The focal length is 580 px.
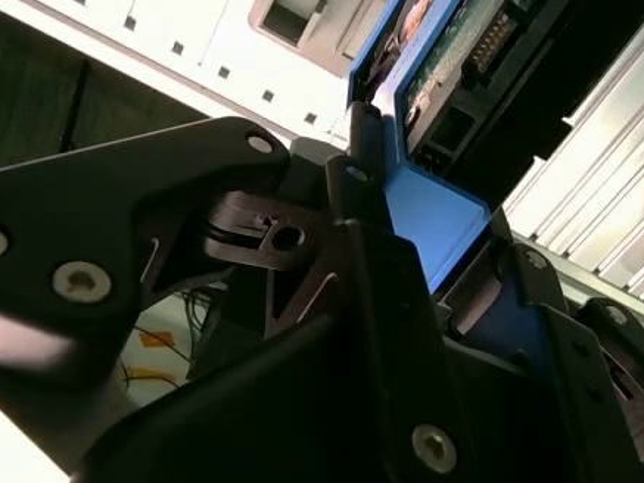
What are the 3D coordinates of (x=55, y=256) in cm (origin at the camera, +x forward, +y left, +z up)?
(7.4, 3.2, -0.2)

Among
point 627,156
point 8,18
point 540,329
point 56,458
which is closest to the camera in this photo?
point 56,458

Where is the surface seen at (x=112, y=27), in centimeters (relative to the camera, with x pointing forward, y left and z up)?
(46.5, 16.5, 17.0)

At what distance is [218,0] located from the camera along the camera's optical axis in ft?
1.46

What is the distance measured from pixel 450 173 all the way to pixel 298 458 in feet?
0.28

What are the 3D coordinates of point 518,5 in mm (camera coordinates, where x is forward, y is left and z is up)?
(117, -41, 50)

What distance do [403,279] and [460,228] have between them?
2.03 inches

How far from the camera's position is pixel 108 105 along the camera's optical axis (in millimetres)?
1375

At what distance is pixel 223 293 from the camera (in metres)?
1.31

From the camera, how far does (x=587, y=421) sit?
0.08 metres

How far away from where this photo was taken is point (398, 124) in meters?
0.15

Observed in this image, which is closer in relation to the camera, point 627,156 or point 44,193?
point 44,193

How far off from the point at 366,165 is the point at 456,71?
0.03 metres

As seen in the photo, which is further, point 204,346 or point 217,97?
point 204,346

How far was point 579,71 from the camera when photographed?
0.12 m

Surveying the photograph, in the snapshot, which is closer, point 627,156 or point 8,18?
point 627,156

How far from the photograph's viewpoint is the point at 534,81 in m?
0.12

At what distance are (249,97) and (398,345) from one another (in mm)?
435

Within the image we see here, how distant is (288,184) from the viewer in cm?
11.8

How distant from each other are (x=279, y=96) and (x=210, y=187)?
398 millimetres

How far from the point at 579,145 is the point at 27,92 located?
129.7 cm

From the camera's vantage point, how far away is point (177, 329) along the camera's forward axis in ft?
5.17

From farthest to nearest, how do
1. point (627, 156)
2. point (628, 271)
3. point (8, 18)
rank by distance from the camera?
point (8, 18) → point (628, 271) → point (627, 156)
